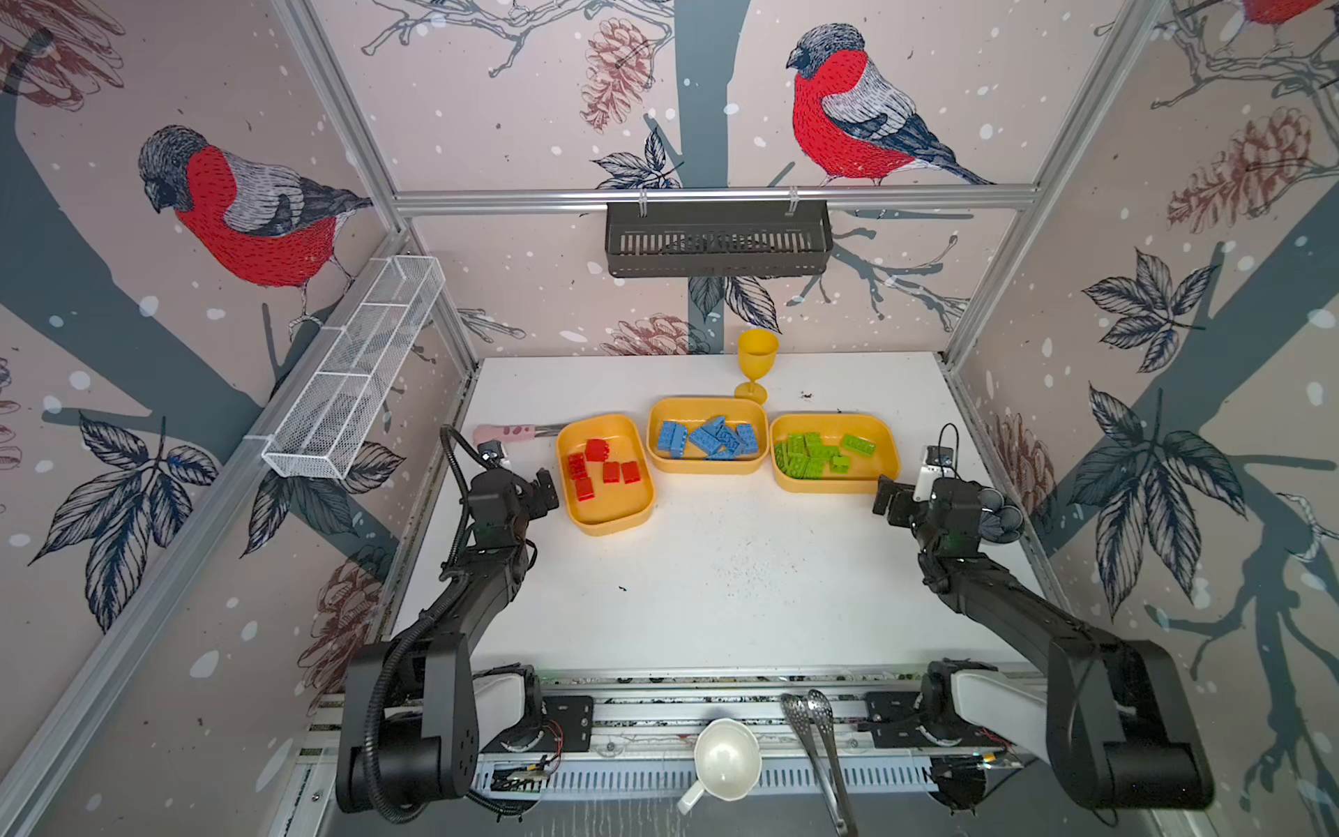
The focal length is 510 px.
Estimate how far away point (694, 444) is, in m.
1.077
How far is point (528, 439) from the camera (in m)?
1.084
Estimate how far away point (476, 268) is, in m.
1.110
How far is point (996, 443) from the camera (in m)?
1.123
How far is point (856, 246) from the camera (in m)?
1.066
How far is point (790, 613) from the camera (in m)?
0.854
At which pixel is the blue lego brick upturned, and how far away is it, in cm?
(672, 435), 106.8 cm
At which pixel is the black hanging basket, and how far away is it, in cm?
(793, 238), 97.9 cm
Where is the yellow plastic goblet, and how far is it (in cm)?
(758, 350), 106.2 cm
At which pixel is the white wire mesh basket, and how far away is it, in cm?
(375, 326), 87.2 cm
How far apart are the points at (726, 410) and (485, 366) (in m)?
0.618
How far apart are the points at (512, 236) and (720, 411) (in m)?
0.571
